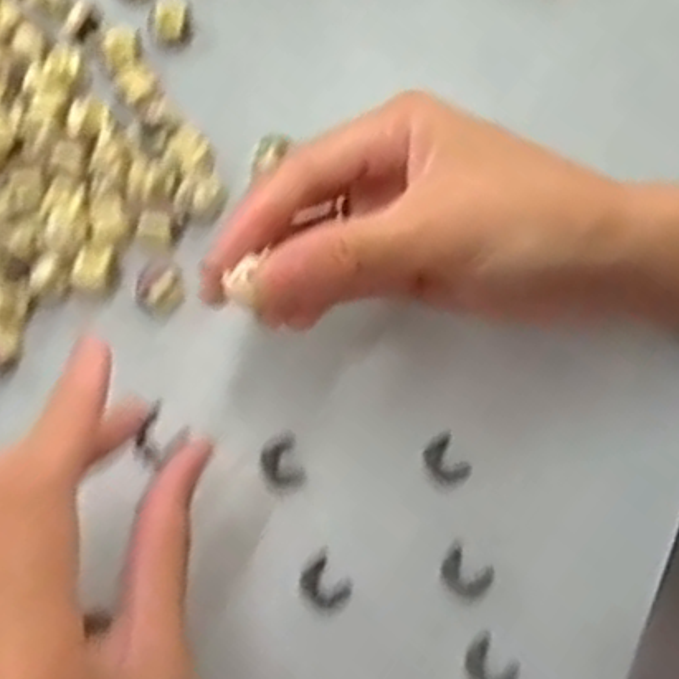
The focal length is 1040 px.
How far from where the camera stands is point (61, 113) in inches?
15.36

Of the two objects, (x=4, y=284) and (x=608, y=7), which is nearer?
(x=4, y=284)

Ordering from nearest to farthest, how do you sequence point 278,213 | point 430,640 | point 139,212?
1. point 278,213
2. point 430,640
3. point 139,212

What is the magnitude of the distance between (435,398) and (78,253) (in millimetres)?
135

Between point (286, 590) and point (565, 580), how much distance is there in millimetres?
88

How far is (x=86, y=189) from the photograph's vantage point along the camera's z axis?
0.376 m

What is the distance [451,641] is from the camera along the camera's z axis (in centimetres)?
33.8

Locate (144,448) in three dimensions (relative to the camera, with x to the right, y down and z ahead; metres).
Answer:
(-0.054, 0.029, 0.303)

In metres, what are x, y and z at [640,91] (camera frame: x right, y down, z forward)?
(0.123, -0.101, 0.408)

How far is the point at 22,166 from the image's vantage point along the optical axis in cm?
37.9

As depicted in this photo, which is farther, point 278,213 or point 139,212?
point 139,212

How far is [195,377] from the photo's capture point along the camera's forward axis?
36.7cm

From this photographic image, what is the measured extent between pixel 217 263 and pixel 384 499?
0.102 m

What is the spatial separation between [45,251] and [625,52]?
239mm

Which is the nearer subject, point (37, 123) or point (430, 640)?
point (430, 640)

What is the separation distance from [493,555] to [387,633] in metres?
0.041

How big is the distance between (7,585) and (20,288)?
0.149m

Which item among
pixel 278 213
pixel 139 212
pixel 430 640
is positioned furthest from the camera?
pixel 139 212

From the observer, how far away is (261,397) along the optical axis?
0.362 metres

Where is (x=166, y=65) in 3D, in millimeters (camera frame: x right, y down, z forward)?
(-70, -110, 411)

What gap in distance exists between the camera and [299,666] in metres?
0.336

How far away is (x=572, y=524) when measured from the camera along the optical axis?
34.6 cm

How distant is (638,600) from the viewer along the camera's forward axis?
33.7 centimetres
